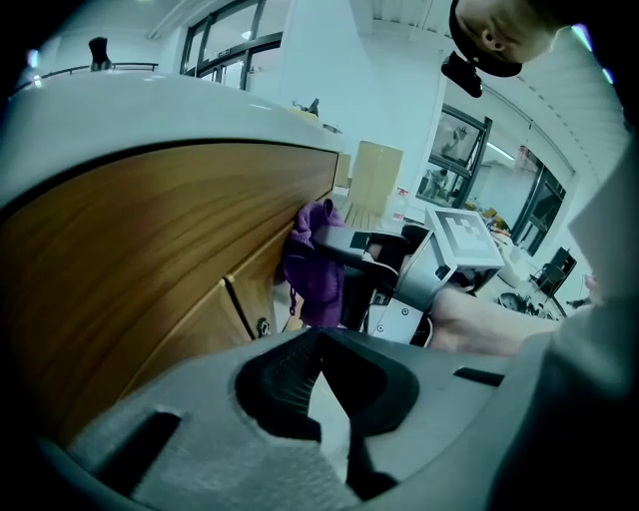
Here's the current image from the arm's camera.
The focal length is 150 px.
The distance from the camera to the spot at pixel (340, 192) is 2.14 metres.
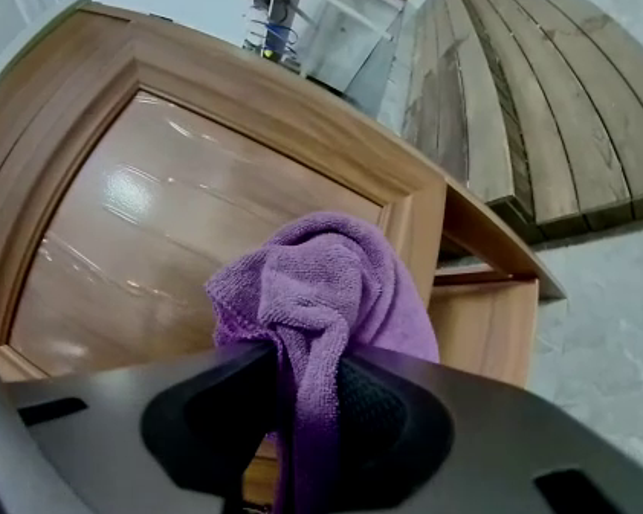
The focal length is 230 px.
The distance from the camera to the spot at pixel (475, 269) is 0.34 metres.
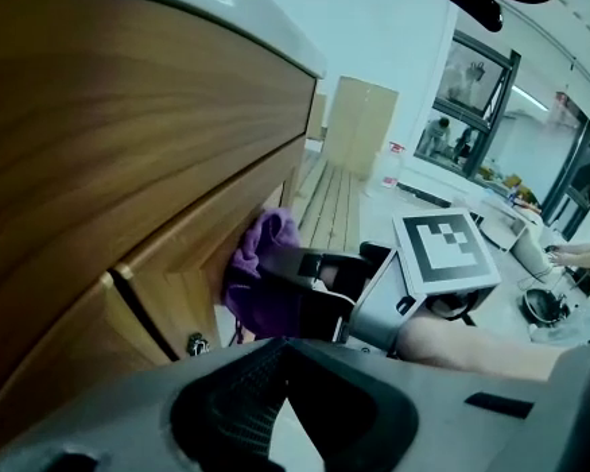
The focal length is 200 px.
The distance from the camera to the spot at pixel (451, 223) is 0.12 metres.
